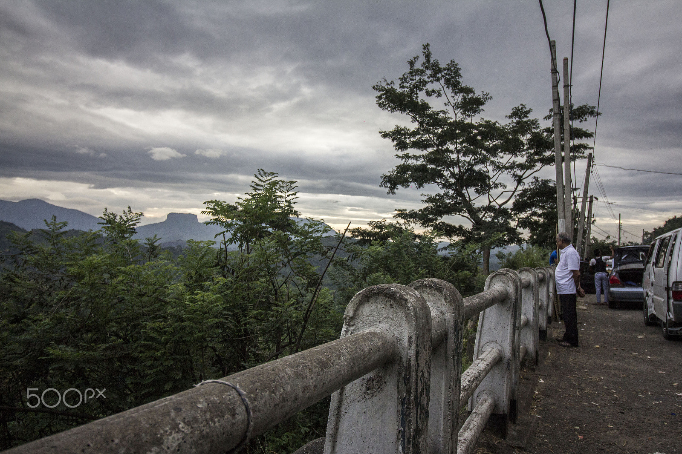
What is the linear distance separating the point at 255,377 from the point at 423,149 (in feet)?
81.9

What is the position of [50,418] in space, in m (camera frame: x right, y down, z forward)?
(-1.77, 1.17, 2.49)

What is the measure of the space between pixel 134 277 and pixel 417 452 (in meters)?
2.70

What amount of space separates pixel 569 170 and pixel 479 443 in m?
13.0

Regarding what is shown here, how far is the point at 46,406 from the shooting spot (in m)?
2.59

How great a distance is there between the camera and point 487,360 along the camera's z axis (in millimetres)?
2734

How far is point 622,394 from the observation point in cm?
427

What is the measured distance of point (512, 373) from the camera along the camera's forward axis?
3.13 m

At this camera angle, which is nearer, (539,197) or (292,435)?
(292,435)

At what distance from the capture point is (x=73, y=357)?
8.34ft

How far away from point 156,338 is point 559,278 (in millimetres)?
5989

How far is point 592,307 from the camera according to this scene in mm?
11938

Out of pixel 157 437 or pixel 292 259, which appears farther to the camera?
pixel 292 259

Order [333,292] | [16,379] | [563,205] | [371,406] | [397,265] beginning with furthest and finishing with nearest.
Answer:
[563,205] → [397,265] → [333,292] → [16,379] → [371,406]

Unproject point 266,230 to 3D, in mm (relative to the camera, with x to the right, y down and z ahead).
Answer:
(-773, 38, 4230)

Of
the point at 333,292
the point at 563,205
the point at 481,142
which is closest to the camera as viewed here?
the point at 333,292

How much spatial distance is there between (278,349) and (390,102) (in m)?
22.4

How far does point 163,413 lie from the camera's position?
562mm

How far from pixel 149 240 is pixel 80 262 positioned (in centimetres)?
145

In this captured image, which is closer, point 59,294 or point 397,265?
point 59,294

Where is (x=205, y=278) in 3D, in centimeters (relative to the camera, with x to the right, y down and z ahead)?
(-125, 48, 377)

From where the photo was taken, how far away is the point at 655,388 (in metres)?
4.48

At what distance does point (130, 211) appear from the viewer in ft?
14.7
